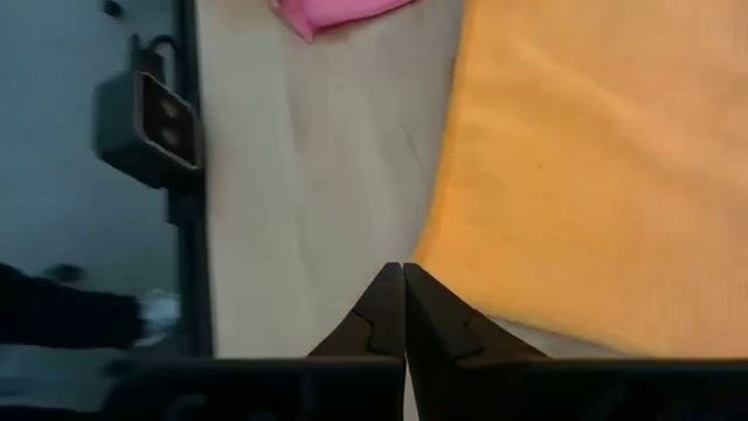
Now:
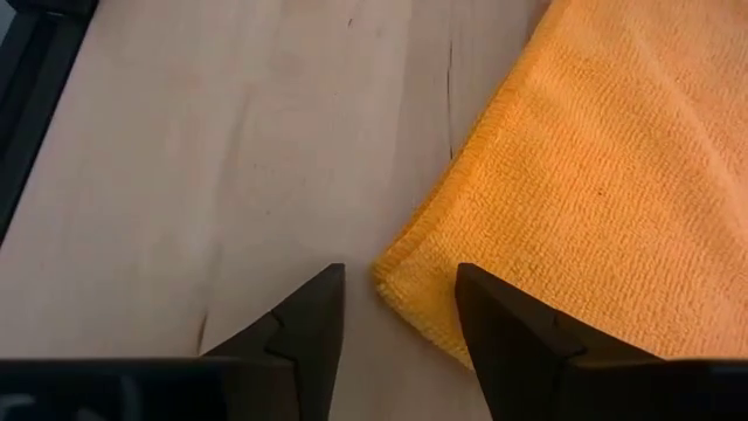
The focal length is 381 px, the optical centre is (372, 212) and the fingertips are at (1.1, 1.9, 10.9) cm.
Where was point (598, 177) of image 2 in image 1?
[535, 156]
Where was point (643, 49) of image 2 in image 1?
[533, 55]
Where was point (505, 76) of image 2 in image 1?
[444, 124]
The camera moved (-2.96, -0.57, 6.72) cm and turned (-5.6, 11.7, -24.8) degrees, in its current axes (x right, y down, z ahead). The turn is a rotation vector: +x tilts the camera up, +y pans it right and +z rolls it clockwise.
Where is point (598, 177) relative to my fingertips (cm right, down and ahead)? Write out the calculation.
Same point in image 1: (535, 156)
Lens distortion: small
Corrected for the turn = (535, 156) rotated by (5.6, -11.7, 24.8) degrees = (468, 177)
Parallax in x = 468 − 598 = -130 px
Pixels from centre = 468 − 372 = 96 px
Depth = (focal length × move right − pixels from centre × move ahead) ÷ parallax = (381 × (-2.96) − 96 × 6.72) ÷ (-130) = (-1127.76 − 645.12) ÷ (-130) = -1772.88 ÷ (-130) = 13.6 cm
Right of the camera = (x − centre x) × depth ÷ focal length = (598 − 372) × 13.6 ÷ 381 = 8.1 cm
Down from the camera = (y − centre y) × depth ÷ focal length = (177 − 212) × 13.6 ÷ 381 = -1.2 cm
From the fingertips = (right, down, depth) − fingertips = (8.1, -1.2, 13.6) − (1.1, 1.9, 10.9) = (7.0, -3.1, 2.7) cm
Is that point where the fingertips would close? no
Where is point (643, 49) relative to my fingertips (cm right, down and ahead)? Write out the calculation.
Same point in image 1: (533, 55)
Lens distortion: small
Corrected for the turn = (533, 55) rotated by (5.6, -11.7, 24.8) degrees = (509, 89)
Parallax in x = 509 − 643 = -134 px
Pixels from centre = 509 − 372 = 137 px
Depth = (focal length × move right − pixels from centre × move ahead) ÷ parallax = (381 × (-2.96) − 137 × 6.72) ÷ (-134) = (-1127.76 − 920.64) ÷ (-134) = -2048.4 ÷ (-134) = 15.3 cm
Right of the camera = (x − centre x) × depth ÷ focal length = (643 − 372) × 15.3 ÷ 381 = 10.9 cm
Down from the camera = (y − centre y) × depth ÷ focal length = (49 − 212) × 15.3 ÷ 381 = -6.5 cm
From the fingertips = (right, down, depth) − fingertips = (10.9, -6.5, 15.3) − (1.1, 1.9, 10.9) = (9.8, -8.4, 4.4) cm
Is that point where the fingertips would close? no
